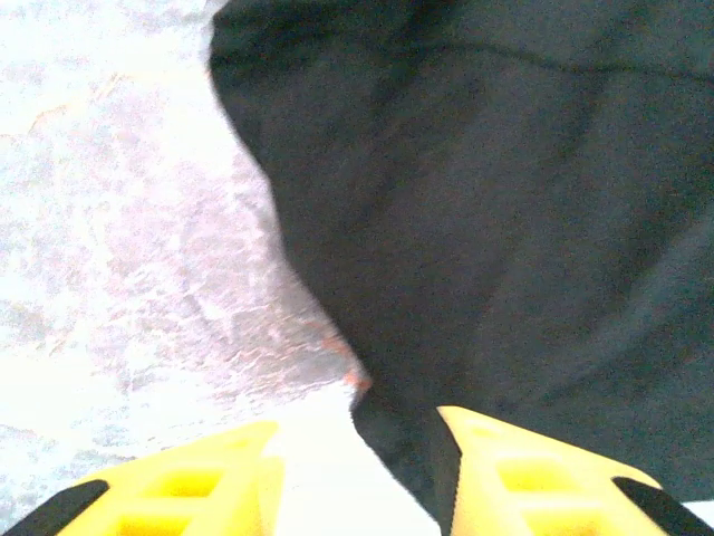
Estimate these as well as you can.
By my estimate, point (668, 36) is 15.5 cm from the camera.
Point (277, 357) and point (199, 352) sit about 2.6 cm from each other.
The distance of point (591, 390) from point (668, 36) is about 12.9 cm.
The scene depth at point (591, 390) is 15.9 cm.
In this image, the depth of point (277, 357) is roughly 14.9 cm.
Looking through the camera, point (647, 26) is about 15.4 cm away.
From the viewpoint of this photo, point (199, 352) is 14.6 cm away.
The estimated depth of point (560, 245) from the camera is 15.6 cm.
